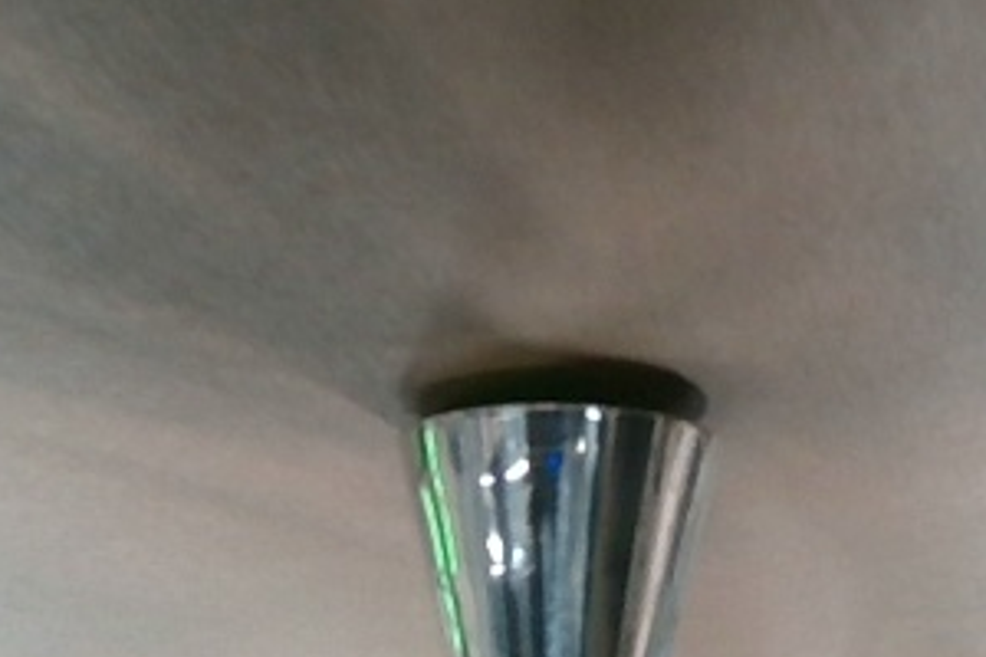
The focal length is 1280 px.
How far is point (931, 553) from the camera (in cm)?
25.9
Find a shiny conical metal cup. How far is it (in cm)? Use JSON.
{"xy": [560, 507], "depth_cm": 13.7}
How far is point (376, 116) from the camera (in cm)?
9.3
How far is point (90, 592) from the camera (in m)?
0.27
